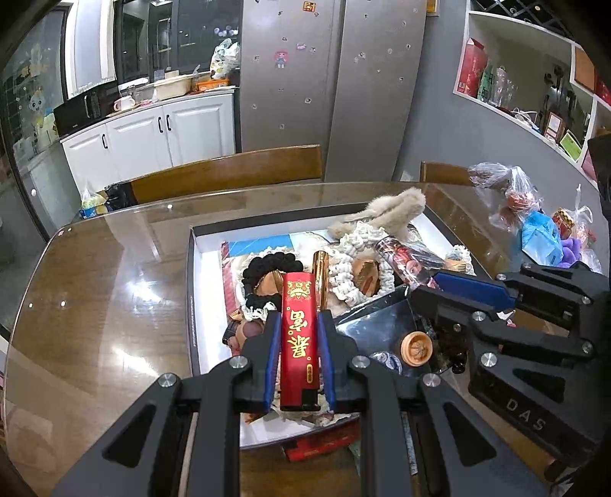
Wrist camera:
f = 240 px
[request] Determine whether point (167,291) is located at a distance greater than 400 millimeters from the camera.
a. No
b. Yes
[reply] a
[request] Compute the depth of the red lighter @ (299,328) in camera coordinates.
a. 55 millimeters
b. 118 millimeters
c. 81 millimeters
d. 172 millimeters
[reply] b
[request] Ranking the heaped tray @ (192,306) and point (350,392) by distance from the camera, which comes out farther?
a. the heaped tray @ (192,306)
b. point (350,392)
[reply] a
